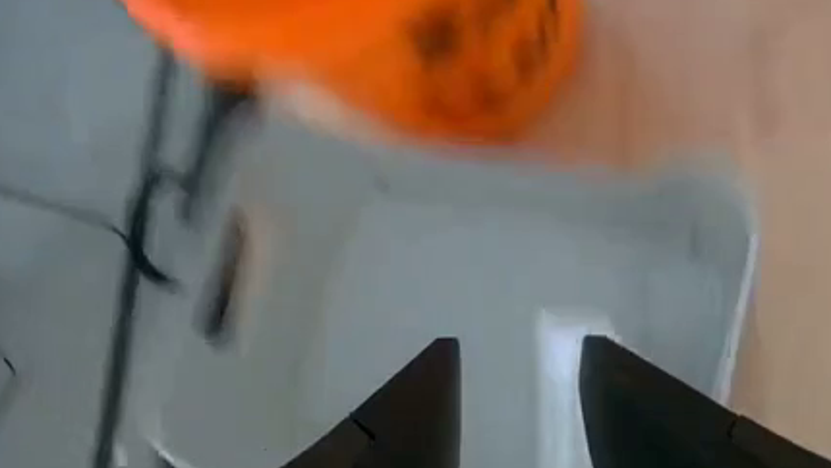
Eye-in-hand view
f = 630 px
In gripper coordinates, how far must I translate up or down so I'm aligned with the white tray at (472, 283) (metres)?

0.051 down

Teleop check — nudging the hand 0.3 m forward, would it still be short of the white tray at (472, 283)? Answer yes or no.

No

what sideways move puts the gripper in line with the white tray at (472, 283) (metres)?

0.004 to the left

